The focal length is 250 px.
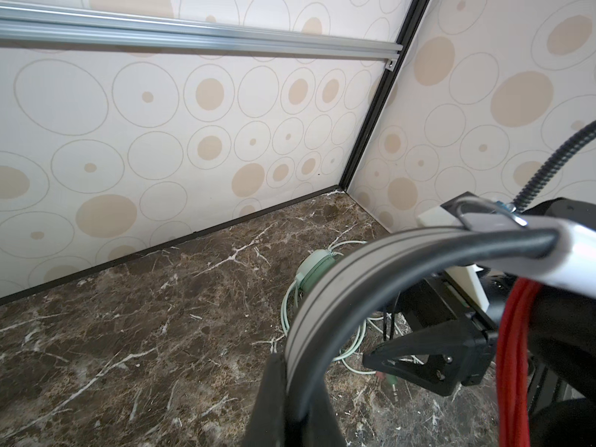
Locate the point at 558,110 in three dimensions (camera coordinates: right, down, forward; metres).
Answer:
(0.532, -0.217, 0.528)

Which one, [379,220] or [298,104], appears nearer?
[298,104]

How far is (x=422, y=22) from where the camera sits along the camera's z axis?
26.23 inches

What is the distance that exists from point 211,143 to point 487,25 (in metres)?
0.66

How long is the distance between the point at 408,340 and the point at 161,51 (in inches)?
19.60

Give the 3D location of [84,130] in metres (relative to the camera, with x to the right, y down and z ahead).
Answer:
(-0.347, -0.141, 0.396)

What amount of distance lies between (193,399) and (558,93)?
2.898 ft

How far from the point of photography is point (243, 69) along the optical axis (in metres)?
0.49

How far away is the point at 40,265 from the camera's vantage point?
1.568 feet

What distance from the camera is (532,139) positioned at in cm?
57.1

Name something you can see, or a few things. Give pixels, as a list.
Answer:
- mint-green headset (317, 266)

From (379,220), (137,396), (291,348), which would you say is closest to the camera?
(291,348)

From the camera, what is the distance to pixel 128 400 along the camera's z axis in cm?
39.7

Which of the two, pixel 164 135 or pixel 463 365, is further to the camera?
pixel 164 135

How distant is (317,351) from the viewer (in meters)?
0.07

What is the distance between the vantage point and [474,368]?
0.21 metres

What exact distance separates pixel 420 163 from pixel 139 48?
0.73m

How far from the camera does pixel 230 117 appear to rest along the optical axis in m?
0.54
